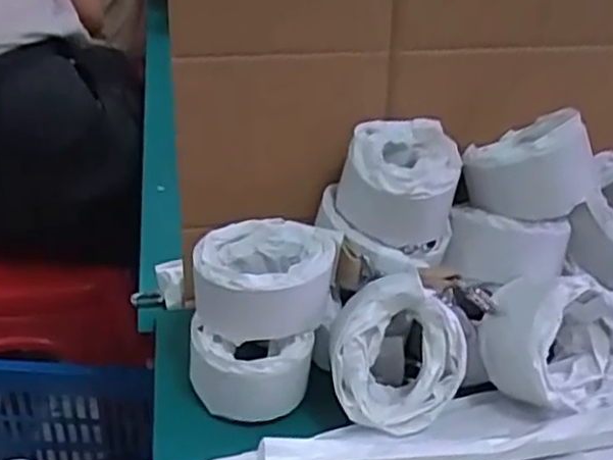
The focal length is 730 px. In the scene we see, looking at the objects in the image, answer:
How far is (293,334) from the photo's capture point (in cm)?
49.7

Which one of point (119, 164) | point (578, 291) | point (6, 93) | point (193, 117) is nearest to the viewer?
point (578, 291)

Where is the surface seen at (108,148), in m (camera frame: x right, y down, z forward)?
(-0.278, -0.115, 1.024)

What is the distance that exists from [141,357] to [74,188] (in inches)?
10.35

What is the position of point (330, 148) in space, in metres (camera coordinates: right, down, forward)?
(0.024, -0.083, 0.758)

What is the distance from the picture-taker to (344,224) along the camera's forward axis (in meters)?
0.541

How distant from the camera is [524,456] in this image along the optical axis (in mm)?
455

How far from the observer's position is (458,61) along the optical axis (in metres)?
0.599

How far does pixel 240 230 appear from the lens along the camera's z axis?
523 millimetres

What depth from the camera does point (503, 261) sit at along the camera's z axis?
21.59 inches

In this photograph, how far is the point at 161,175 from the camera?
766 mm

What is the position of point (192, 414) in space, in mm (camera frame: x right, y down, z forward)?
(-82, 133, 516)

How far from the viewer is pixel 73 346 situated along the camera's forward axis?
1.042m

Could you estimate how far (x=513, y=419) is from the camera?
50.3cm

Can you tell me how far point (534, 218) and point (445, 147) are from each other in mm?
85

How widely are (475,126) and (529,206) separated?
0.146m

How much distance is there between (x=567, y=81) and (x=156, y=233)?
461mm

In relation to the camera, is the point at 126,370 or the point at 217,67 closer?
the point at 217,67

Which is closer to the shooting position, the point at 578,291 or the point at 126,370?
the point at 578,291

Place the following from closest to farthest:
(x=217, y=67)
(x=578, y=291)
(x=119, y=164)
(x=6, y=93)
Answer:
(x=578, y=291) < (x=217, y=67) < (x=6, y=93) < (x=119, y=164)

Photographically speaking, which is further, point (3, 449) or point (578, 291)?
point (3, 449)

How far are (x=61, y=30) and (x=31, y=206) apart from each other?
0.266m

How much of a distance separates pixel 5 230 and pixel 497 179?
892 millimetres
